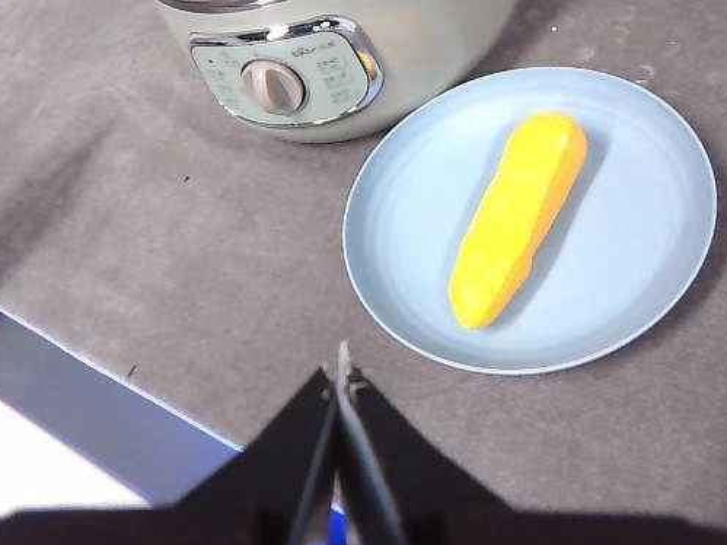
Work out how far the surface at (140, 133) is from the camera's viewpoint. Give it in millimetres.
Around 556 millimetres.
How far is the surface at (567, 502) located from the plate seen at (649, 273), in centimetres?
That's roughly 12.3 centimetres.
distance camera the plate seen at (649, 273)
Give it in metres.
Roughly 0.346 metres.
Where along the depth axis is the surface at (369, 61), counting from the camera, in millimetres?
Somewhere near 381 millimetres.
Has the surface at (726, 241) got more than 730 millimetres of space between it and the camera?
No.
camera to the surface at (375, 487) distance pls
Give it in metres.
0.089 metres.
